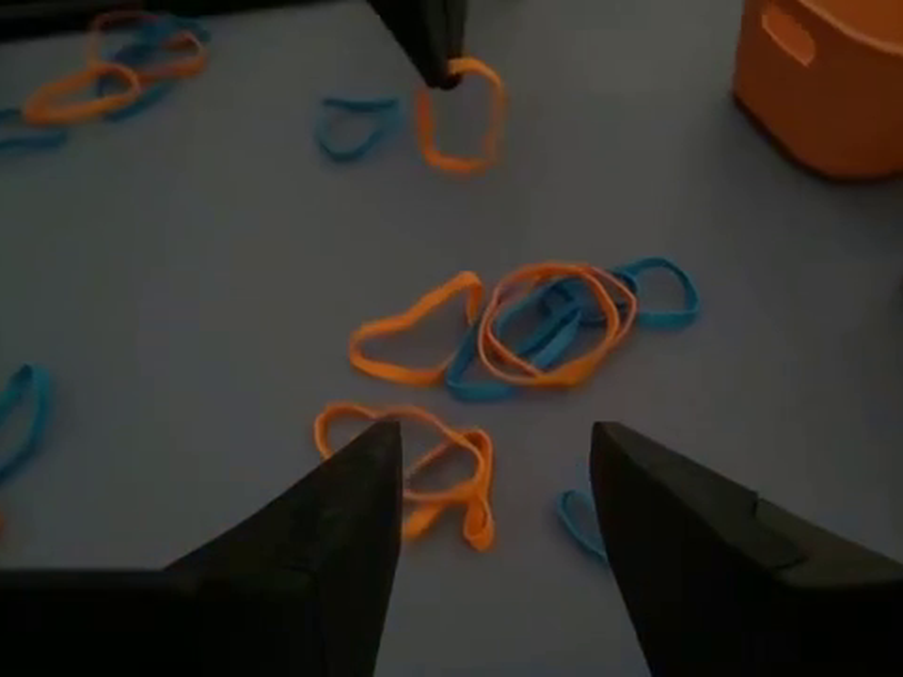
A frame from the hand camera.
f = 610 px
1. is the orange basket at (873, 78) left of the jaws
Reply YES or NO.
NO
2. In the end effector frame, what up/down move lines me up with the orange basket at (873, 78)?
up by 2.8 inches
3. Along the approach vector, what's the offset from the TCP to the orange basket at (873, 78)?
around 8.2 inches
